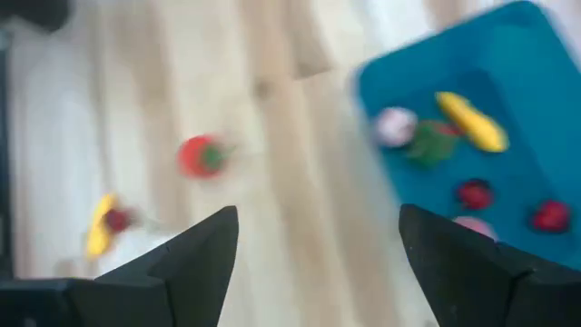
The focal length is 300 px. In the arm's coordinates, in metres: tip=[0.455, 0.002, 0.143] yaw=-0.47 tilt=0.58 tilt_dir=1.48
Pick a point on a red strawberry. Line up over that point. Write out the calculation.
Red strawberry: at (551, 219)
Going straight down, the gripper lands at: (346, 217)
Error right in the picture: about 0.143 m
Error up in the picture: about -0.003 m
Picture right, in the arm's axes = (cos(yaw), sin(yaw)) = (cos(-0.47), sin(-0.47)) = (0.892, -0.453)
Picture up, in the arm's axes = (-sin(yaw), cos(yaw)) = (0.453, 0.892)
Move = error right * picture right + error up * picture up = 0.143 * (0.892, -0.453) + (-0.003) * (0.453, 0.892) = (0.126, -0.067) m
Target = tip + move = (0.455, 0.002) + (0.126, -0.067) = (0.581, -0.065) m
Length of the move = sqrt(0.126^2 + (-0.067)^2) = 0.143 m
Already lined up (within 0.02 m)? 0.143 >= 0.02, so no
